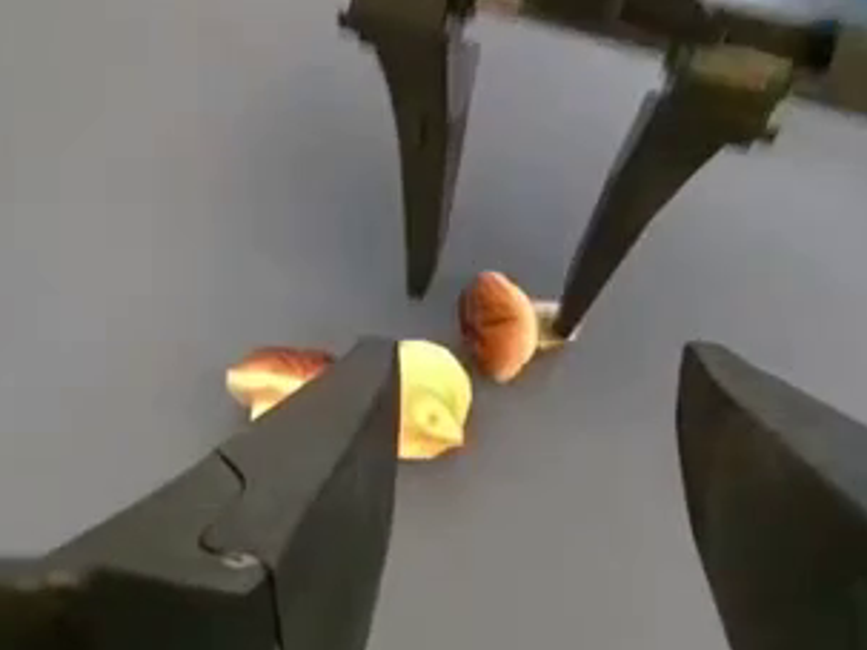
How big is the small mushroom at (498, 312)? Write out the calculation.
Physical size ≈ 2.5 cm
Edges: (475, 278), (532, 360)
Apparent size = √((532 − 475)² + (360 − 278)²) = 100 px
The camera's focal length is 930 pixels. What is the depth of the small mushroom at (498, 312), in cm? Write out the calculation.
Distance from the camera = focal length × physical size ÷ apparent size = 930 × 2.5 ÷ 100 = 23.2 cm
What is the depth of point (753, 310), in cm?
28.3
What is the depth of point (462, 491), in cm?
22.5
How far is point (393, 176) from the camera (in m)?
0.288
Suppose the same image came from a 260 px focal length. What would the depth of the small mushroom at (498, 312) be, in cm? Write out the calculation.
Distance from the camera = focal length × physical size ÷ apparent size = 260 × 2.5 ÷ 100 = 6.5 cm
